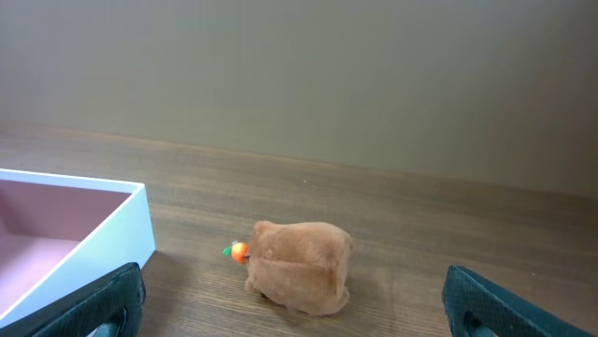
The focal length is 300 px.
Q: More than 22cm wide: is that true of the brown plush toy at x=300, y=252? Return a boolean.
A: false
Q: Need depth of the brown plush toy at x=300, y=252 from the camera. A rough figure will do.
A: 26cm
